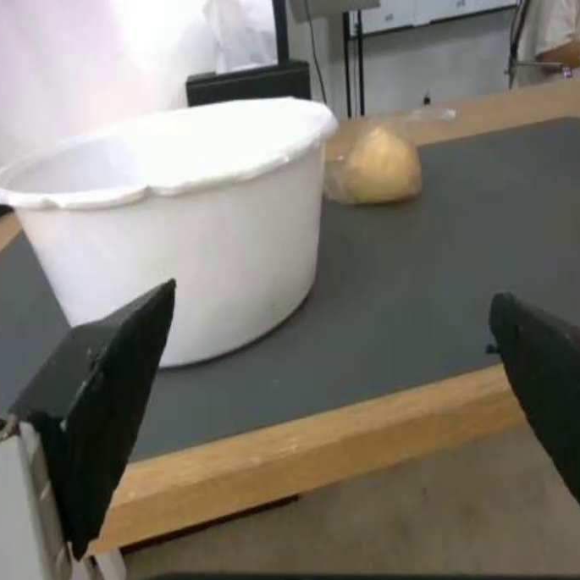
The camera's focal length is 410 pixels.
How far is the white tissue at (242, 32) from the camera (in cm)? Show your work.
Real span ≈ 9.7 cm
Edge pixels: (215, 36), (274, 29)
Span in pixels = √((274 − 215)² + (36 − 29)²) = 59 px
Depth = focal length × real span ÷ span in pixels = 410 × 9.7 ÷ 59 = 67.4 cm
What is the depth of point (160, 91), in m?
0.74
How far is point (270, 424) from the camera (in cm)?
22.6
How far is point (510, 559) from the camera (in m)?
1.01
